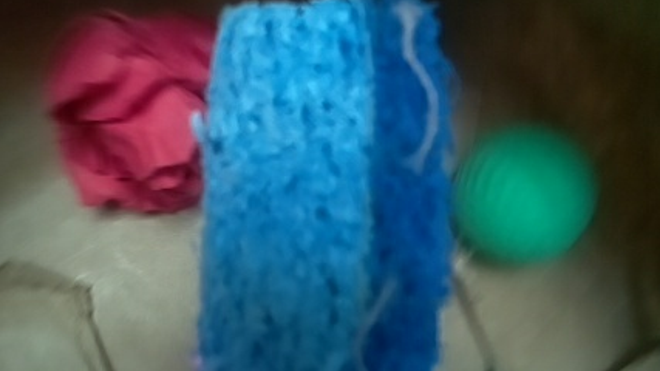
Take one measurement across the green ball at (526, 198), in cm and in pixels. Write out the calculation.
True size ≈ 3.9 cm
Opposite edges: (526, 125), (526, 263)
Size in pixels = 263 - 125 = 138 px
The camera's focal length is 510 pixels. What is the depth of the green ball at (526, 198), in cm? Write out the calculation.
Depth = focal length × true size / size in pixels = 510 × 3.9 / 138 = 14.4 cm
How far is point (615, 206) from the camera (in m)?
0.166
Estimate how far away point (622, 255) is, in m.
0.169
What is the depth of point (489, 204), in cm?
14.2
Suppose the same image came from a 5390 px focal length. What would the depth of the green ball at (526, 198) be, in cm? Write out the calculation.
Depth = focal length × true size / size in pixels = 5390 × 3.9 / 138 = 152.3 cm
